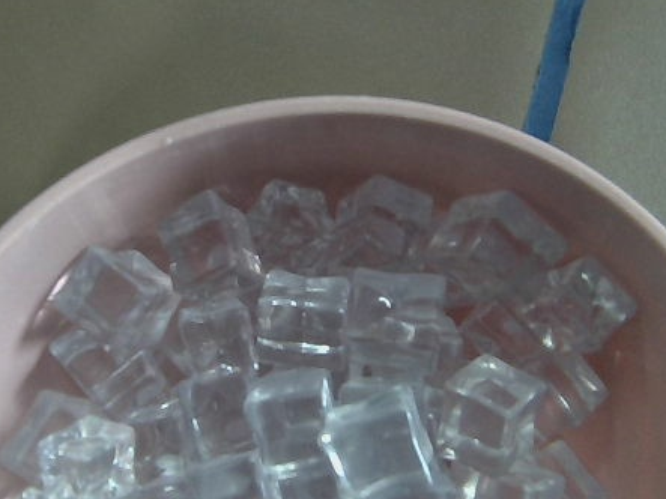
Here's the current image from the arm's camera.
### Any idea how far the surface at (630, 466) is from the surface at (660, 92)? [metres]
0.132 m

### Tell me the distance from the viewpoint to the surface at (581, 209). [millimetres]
163 mm

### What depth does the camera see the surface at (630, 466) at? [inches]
8.0 in

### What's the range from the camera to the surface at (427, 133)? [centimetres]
15.1 cm

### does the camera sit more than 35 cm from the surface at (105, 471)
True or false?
false

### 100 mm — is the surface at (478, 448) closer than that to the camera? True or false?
false

